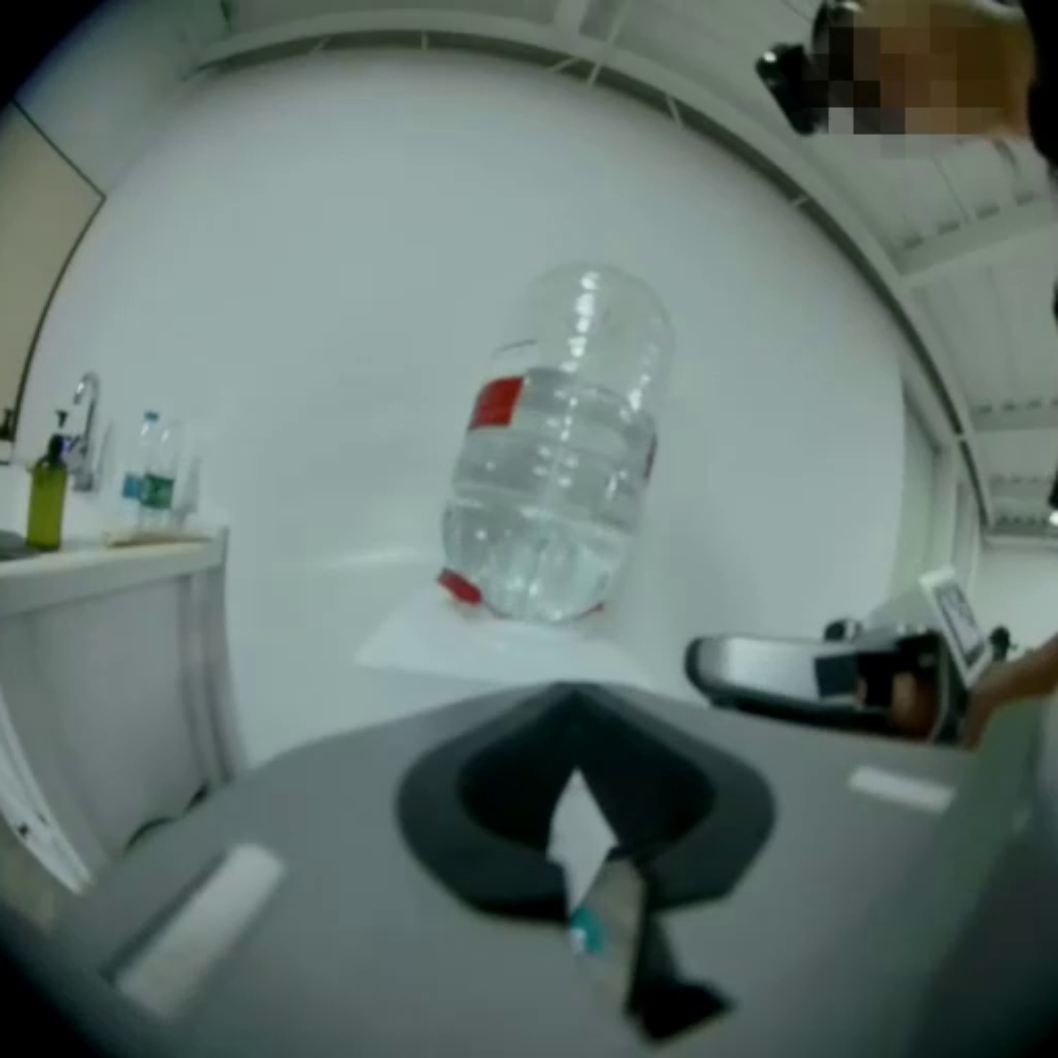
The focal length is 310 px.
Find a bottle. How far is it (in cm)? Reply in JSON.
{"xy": [558, 449], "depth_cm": 30.6}
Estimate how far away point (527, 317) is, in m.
0.323
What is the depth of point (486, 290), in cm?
53.1
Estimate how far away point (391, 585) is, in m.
0.509
